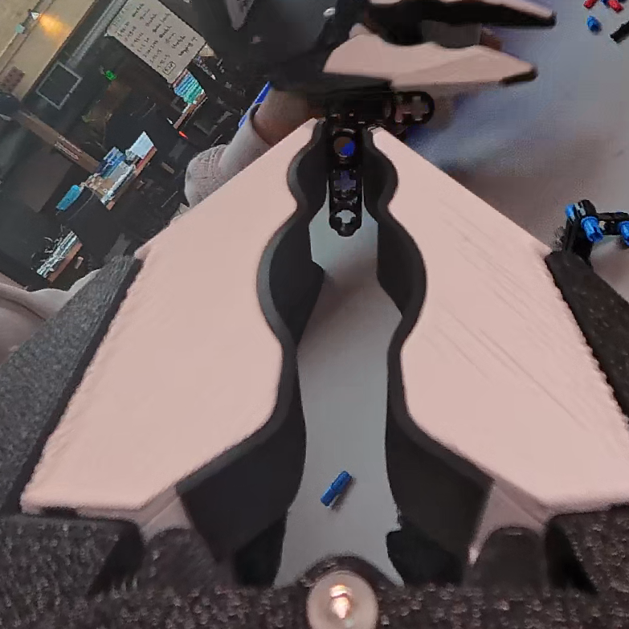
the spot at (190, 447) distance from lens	0.07 m
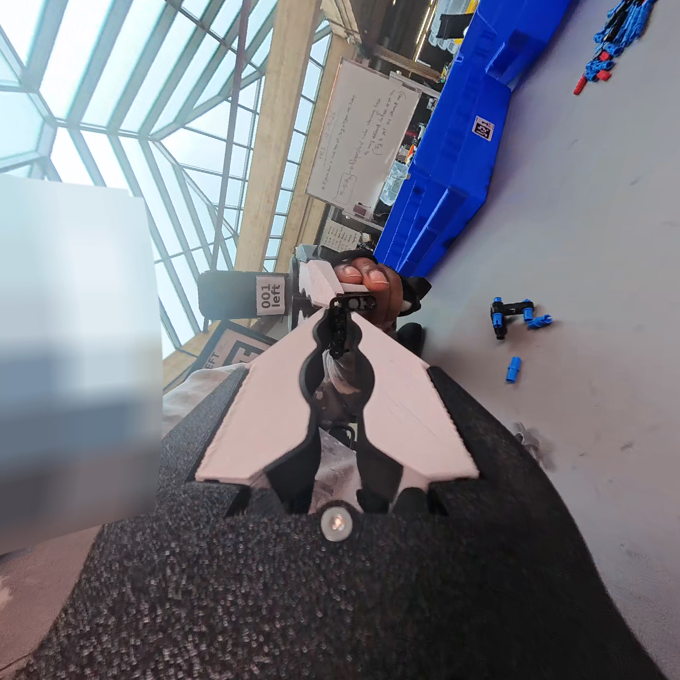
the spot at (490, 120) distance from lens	0.41 m
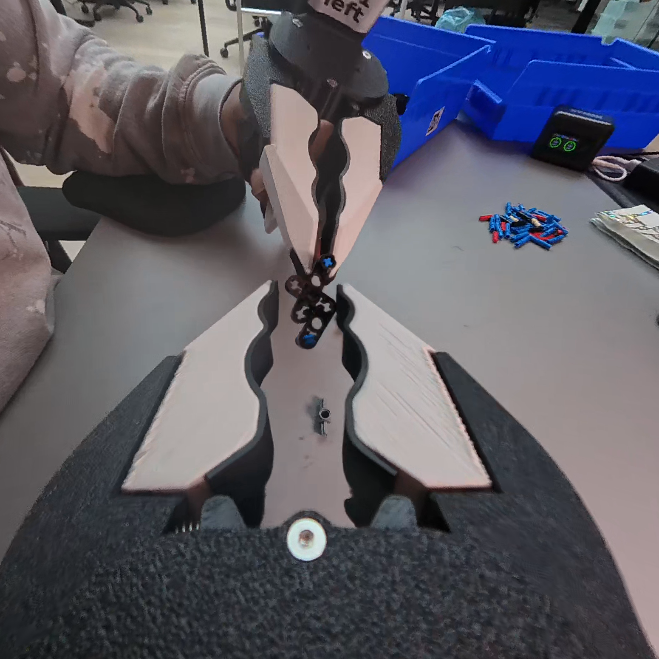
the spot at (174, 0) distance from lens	3.93 m
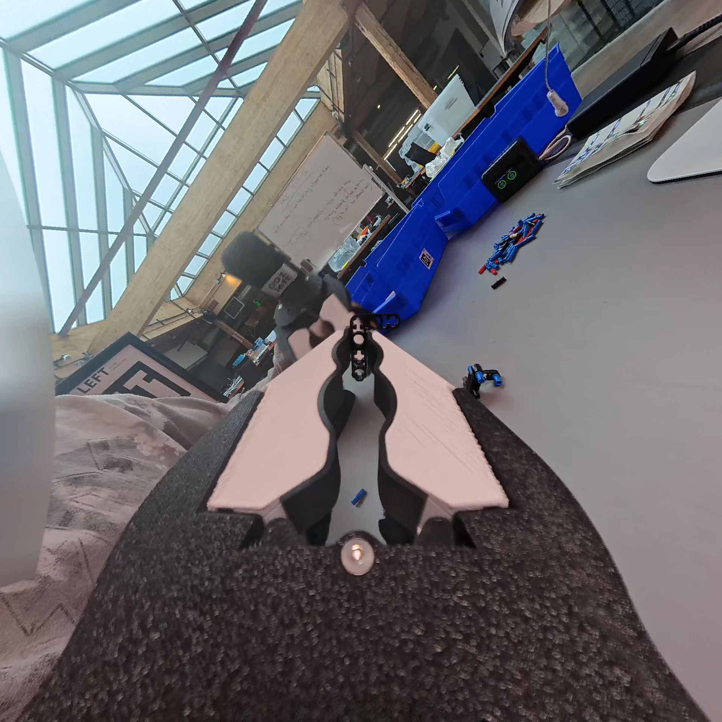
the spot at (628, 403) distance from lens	0.15 m
